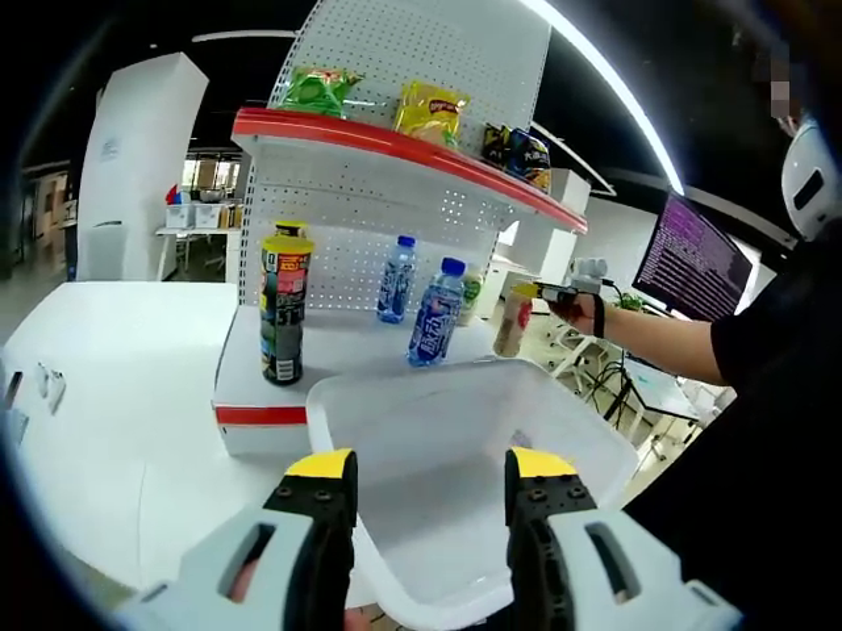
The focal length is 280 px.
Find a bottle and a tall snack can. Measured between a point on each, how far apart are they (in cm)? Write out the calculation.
Bottle: pixel (437, 318), depth ≈ 46.6 cm
Tall snack can: pixel (284, 255), depth ≈ 28.5 cm
Difference across the image ≈ 19.6 cm
Depth difference = 46.6 - 28.5 = 18.1 cm
Straight-line distance = sqrt(difference across the image^2 + depth difference^2) = sqrt(19.6^2 + 18.1^2) = 26.7 cm
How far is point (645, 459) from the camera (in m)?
1.641
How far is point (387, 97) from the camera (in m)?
0.491
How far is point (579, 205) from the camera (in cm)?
396.7
